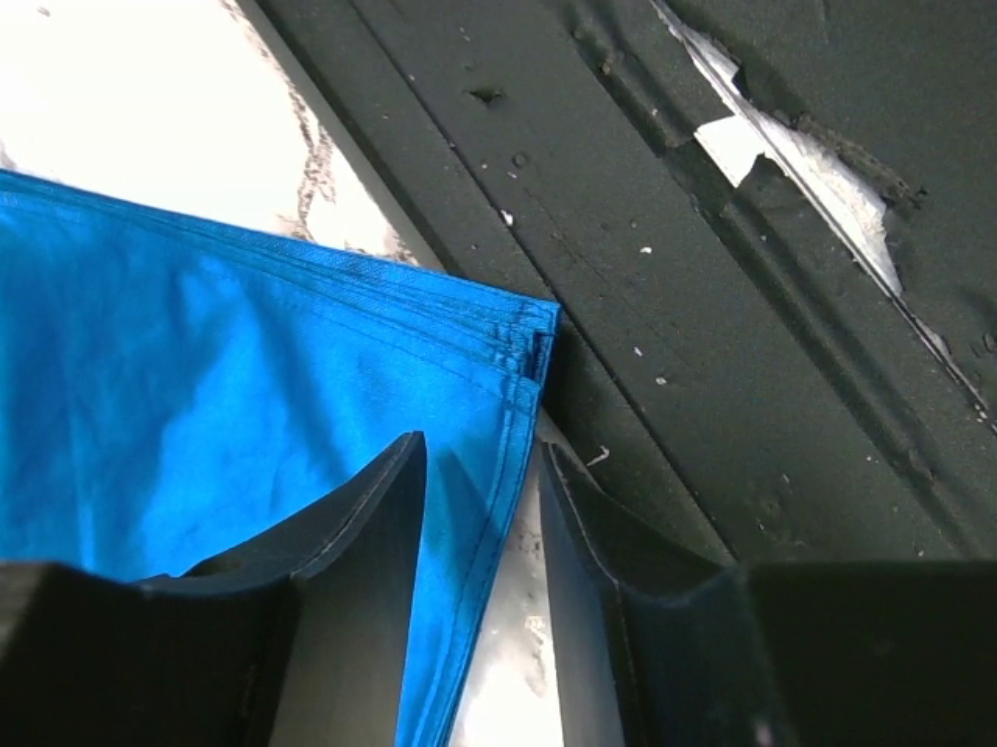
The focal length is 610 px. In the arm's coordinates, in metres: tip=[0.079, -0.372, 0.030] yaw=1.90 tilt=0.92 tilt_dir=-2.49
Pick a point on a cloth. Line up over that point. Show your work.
Cloth: pixel (203, 372)
Going straight down, the gripper lands at: (488, 453)
Offset right in the picture ≈ -0.099 m
Offset up in the picture ≈ 0.021 m
Picture right, in the arm's axes = (cos(yaw), sin(yaw)) = (cos(1.90), sin(1.90)) = (-0.323, 0.946)
Picture up, in the arm's axes = (-sin(yaw), cos(yaw)) = (-0.946, -0.323)
Move = offset right × picture right + offset up × picture up = -0.099 × (-0.323, 0.946) + 0.021 × (-0.946, -0.323) = (0.012, -0.100) m
Target = tip + move = (0.079, -0.372) + (0.012, -0.100) = (0.091, -0.472) m
Distance to move = √(0.012² + (-0.100)²) = 0.101 m
Lined up before moving (within 0.02 m)? 0.101 ≥ 0.02, so no
